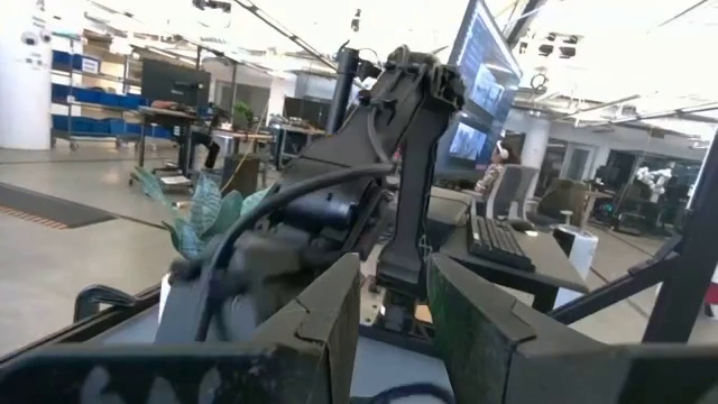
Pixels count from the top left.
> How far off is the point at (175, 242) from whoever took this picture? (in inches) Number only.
18.6
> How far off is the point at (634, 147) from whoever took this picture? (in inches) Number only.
192.8
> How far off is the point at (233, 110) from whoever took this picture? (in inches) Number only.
203.7
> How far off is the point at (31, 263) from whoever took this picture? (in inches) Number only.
89.1
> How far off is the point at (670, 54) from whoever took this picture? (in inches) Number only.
168.7
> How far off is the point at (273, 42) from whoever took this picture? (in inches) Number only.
207.5
